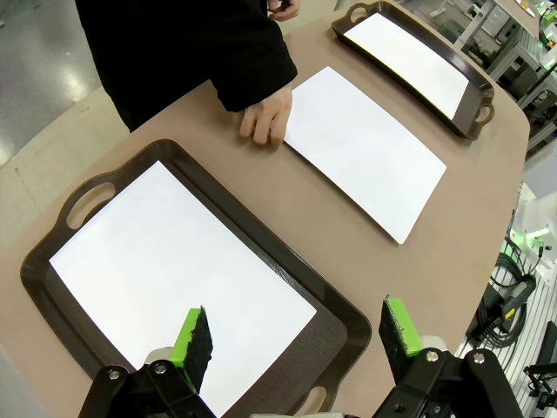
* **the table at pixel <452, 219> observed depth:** 19 inches.
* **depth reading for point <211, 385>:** 13 inches.
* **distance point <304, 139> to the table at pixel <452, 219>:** 11 inches.
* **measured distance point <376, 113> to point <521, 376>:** 30 inches.
